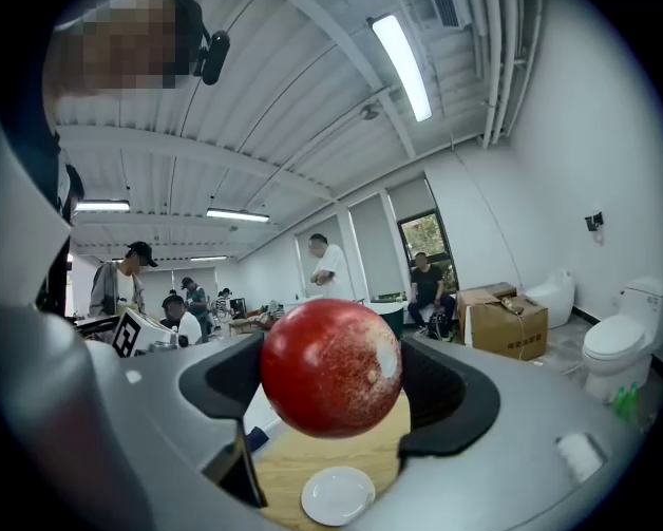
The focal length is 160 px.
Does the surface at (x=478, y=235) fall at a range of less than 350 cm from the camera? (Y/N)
Y
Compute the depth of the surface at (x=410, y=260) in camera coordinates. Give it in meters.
2.676
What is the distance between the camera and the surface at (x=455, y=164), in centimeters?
189.7
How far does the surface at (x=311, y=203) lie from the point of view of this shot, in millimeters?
3441
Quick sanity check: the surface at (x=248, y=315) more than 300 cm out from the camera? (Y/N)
Y
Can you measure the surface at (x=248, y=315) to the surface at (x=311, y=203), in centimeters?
446.2
